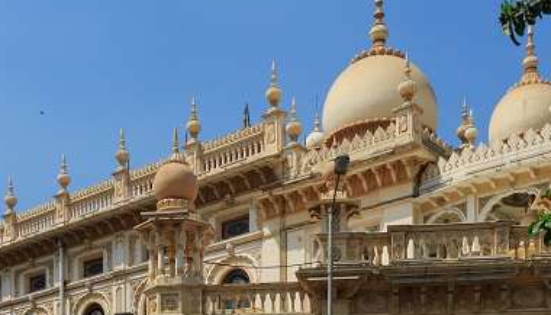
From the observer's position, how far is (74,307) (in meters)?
38.9

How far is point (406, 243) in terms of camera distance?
65.2 ft

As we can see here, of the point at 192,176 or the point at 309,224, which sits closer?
the point at 192,176

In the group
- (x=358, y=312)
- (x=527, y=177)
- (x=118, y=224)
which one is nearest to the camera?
(x=358, y=312)

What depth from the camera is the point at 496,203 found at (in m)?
28.3

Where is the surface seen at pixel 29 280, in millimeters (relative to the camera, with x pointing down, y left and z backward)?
(4019, 8016, -41494)

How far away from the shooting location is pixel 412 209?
29332 millimetres

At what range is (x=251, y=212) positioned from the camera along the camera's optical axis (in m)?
33.3

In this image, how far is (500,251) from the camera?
19554mm

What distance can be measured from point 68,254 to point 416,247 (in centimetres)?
2173

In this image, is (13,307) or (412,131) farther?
(13,307)

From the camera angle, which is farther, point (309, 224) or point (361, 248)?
point (309, 224)

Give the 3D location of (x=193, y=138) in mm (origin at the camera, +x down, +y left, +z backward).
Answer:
(-524, 2277, -35330)

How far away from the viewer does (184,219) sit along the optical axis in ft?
70.2

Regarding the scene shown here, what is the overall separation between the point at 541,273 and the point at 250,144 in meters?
15.5

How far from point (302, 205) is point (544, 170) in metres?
6.72

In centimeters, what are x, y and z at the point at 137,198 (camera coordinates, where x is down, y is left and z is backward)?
(118, 401, -3685)

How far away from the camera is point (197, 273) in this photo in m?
21.3

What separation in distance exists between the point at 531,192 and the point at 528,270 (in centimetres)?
873

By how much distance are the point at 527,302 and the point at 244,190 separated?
14.8 meters

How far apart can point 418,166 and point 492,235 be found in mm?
9913

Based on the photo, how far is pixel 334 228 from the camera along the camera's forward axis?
20226 mm

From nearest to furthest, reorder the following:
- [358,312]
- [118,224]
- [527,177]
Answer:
[358,312] < [527,177] < [118,224]
